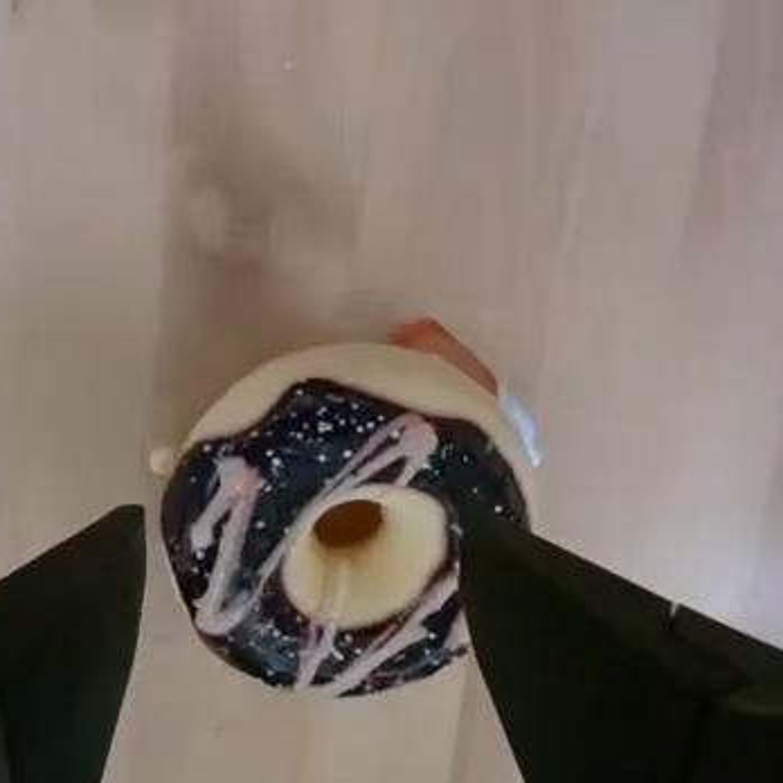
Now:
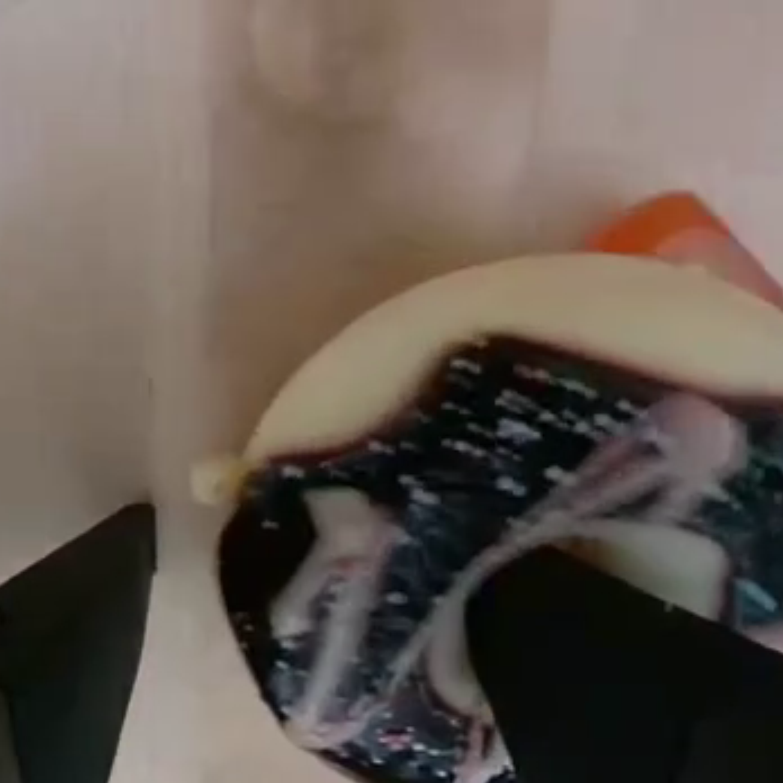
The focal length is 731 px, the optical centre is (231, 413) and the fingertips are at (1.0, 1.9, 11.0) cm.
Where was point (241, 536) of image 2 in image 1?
[177, 488]
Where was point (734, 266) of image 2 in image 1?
[456, 356]
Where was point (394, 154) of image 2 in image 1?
[270, 281]
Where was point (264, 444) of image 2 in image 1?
[196, 436]
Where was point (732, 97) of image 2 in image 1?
[466, 261]
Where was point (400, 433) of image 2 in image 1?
[267, 427]
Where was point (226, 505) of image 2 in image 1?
[169, 472]
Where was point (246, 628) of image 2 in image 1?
[175, 547]
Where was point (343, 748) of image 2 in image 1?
[230, 633]
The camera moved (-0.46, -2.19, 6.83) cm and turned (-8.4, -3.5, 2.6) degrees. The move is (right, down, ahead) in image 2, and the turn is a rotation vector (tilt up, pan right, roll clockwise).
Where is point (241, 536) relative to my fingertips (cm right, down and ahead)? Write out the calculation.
Same point in image 1: (177, 488)
Lens distortion: small
Corrected for the turn = (177, 488) rotated by (8.4, 3.5, -2.6) degrees = (223, 382)
Disparity in y = 382 − 536 = -154 px
Pixels from centre = 382 − 413 = -31 px
Depth = (focal length × move down − pixels from centre × move ahead) / disparity = (731 × (-2.19) − (-31) × 6.83) / (-154) = (-1600.89 − (-211.73)) / (-154) = -1389.16 / (-154) = 9.0 cm
Right of the camera = (x − centre x) × depth / focal length = (241 − 231) × 9.0 / 731 = 0.1 cm
Down from the camera = (y − centre y) × depth / focal length = (536 − 413) × 9.0 / 731 = 1.5 cm
From the fingertips = (right, down, depth) − fingertips = (0.1, 1.5, 9.0) − (1.0, 1.9, 11.0) = (-0.9, -0.4, -2.0) cm
Is that point where the fingertips would close? maybe
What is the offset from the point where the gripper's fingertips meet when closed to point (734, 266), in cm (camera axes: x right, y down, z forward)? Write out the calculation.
Same point in image 1: (456, 356)
Lens distortion: small
Corrected for the turn = (456, 356) rotated by (8.4, 3.5, -2.6) degrees = (507, 232)
Disparity in x = 507 − 734 = -227 px
Pixels from centre = 507 − 231 = 276 px
Depth = (focal length × move right − pixels from centre × move ahead) / disparity = (731 × (-0.46) − 276 × 6.83) / (-227) = (-336.26 − 1885.08) / (-227) = -2221.34 / (-227) = 9.8 cm
Right of the camera = (x − centre x) × depth / focal length = (734 − 231) × 9.8 / 731 = 6.7 cm
Down from the camera = (y − centre y) × depth / focal length = (266 − 413) × 9.8 / 731 = -2.0 cm
From the fingertips = (right, down, depth) − fingertips = (6.7, -2.0, 9.8) − (1.0, 1.9, 11.0) = (5.7, -3.9, -1.2) cm
Is that point where the fingertips would close? no
